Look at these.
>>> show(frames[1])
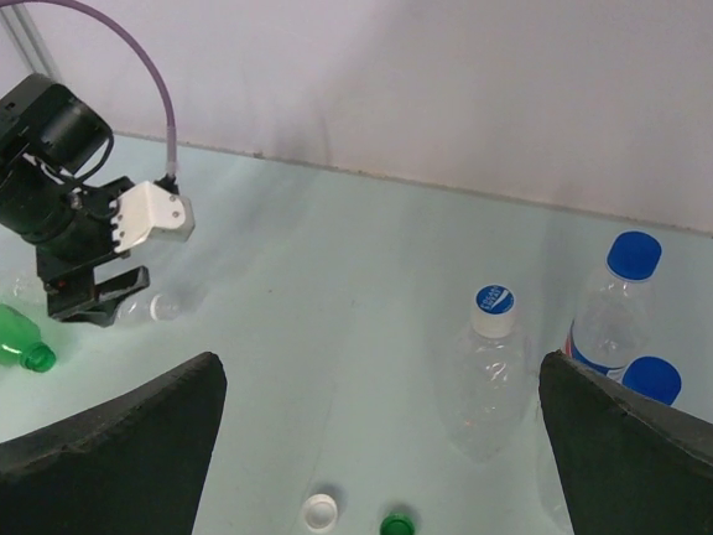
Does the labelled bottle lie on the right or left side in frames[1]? right
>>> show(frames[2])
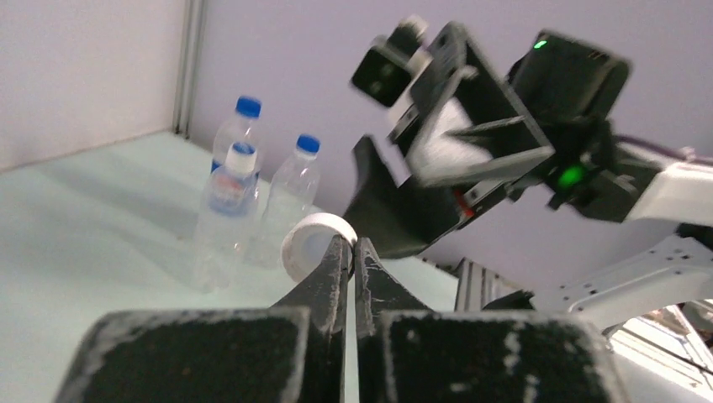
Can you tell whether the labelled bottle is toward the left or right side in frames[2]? left
